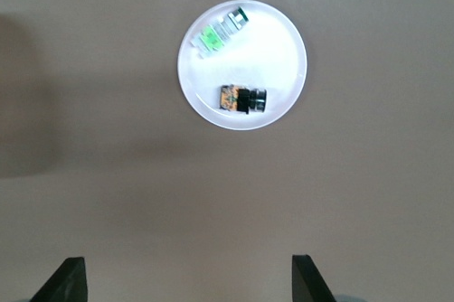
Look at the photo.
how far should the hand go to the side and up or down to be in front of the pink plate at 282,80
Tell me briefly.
You'd go 5 inches right and 4 inches up.

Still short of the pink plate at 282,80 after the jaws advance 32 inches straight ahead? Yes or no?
no

